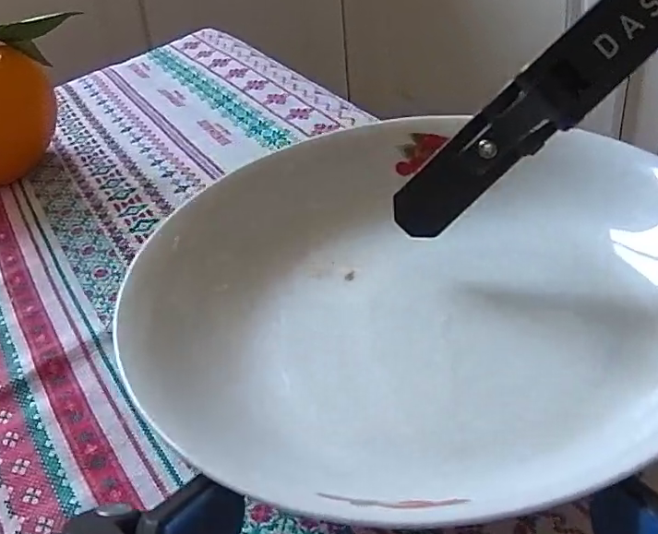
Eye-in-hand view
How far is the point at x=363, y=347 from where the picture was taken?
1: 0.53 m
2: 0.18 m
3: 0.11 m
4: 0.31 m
2: 0.18 m
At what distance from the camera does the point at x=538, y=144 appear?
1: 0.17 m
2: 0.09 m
1: 0.17 m
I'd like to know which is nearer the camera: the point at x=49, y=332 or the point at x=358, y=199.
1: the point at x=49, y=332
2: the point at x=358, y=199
2: the point at x=358, y=199
